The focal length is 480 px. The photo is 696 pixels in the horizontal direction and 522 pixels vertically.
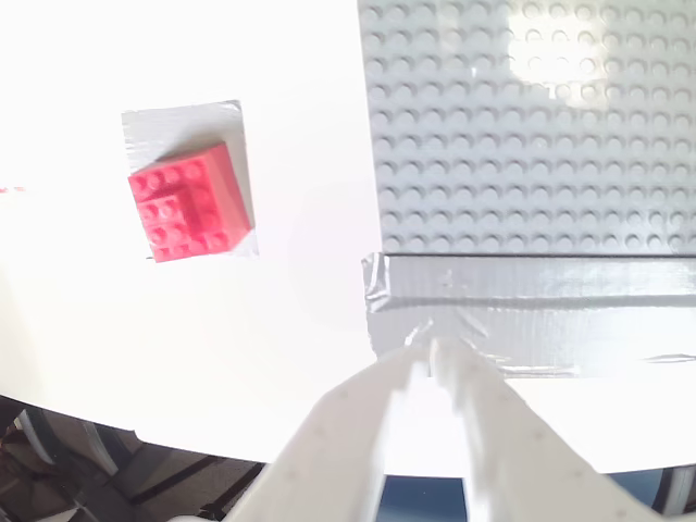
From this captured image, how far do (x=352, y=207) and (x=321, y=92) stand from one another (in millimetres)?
44

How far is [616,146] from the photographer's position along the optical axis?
155 mm

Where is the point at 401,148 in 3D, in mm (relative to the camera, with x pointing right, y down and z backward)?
(8, -28, -168)

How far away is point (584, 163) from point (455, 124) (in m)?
0.049

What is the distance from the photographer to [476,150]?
166 millimetres

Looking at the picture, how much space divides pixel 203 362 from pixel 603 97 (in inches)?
8.19

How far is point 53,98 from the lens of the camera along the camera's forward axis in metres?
0.184

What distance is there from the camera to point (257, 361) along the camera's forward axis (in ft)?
0.690

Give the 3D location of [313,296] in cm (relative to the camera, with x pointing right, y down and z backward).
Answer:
(-2.7, 2.9, -19.5)

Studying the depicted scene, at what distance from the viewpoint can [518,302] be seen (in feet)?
0.593

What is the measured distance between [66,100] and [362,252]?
15.4 centimetres

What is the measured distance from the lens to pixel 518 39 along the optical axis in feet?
0.495

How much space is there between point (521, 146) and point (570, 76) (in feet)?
0.100

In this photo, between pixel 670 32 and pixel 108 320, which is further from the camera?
pixel 108 320

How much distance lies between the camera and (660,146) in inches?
6.00

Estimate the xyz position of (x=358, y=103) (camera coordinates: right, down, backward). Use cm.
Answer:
(-0.8, -4.4, -16.8)

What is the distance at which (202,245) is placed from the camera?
0.168m

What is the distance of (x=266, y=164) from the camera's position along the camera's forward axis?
0.180 metres

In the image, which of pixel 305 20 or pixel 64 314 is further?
pixel 64 314

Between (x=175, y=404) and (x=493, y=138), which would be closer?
(x=493, y=138)
